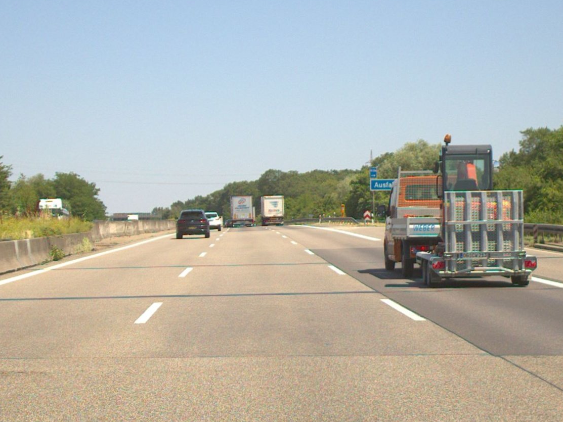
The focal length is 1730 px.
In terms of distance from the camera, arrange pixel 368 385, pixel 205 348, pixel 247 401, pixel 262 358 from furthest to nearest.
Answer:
pixel 205 348 → pixel 262 358 → pixel 368 385 → pixel 247 401

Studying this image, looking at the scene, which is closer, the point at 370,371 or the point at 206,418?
the point at 206,418

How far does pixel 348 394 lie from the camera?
1427cm

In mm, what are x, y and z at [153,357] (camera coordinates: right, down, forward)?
(-1341, 1518, 18082)

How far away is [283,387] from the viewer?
14.8m

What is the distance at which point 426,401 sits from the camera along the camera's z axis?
13807 millimetres

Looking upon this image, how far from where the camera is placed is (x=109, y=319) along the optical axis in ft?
80.9

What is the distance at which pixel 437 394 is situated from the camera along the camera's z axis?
1430cm

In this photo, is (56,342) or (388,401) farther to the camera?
(56,342)

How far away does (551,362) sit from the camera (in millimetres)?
17227

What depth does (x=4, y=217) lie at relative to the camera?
57.4 metres

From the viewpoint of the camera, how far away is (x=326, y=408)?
1329 centimetres

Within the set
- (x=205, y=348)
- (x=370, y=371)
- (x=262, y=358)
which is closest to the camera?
(x=370, y=371)

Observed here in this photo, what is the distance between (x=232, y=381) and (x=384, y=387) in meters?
1.41

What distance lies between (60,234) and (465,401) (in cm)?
4299

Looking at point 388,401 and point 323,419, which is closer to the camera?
point 323,419

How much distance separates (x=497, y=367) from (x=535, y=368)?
386 millimetres

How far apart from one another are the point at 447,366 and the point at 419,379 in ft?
4.01

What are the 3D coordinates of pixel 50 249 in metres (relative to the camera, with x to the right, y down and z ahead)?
(-6.95, 1.16, 52.00)

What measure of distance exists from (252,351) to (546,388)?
4726mm

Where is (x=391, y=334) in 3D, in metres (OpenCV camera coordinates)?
(1.34, 1.49, 21.05)

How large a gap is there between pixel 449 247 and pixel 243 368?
20.2 metres

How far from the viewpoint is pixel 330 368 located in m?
16.7
